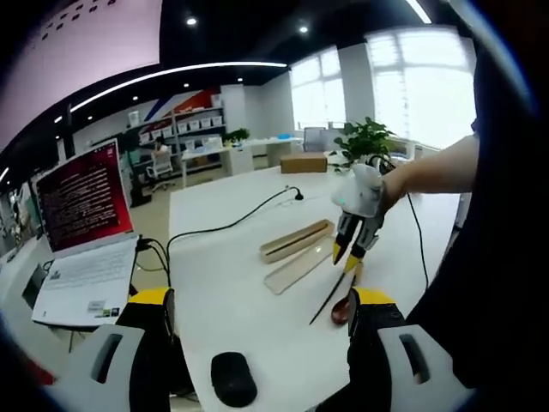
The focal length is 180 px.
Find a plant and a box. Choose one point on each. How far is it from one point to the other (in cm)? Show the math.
Plant: at (238, 135), depth ≈ 327.6 cm
Box: at (305, 162), depth ≈ 111.4 cm
Gap in the image plane ≈ 137.7 cm
Depth gap = 327.6 - 111.4 = 216.2 cm
Straight-line distance = sqrt(gap in the image plane^2 + depth gap^2) = sqrt(137.7^2 + 216.2^2) = 256.3 cm
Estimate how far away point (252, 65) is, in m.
3.88
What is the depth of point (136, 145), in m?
3.16
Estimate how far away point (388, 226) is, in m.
0.52
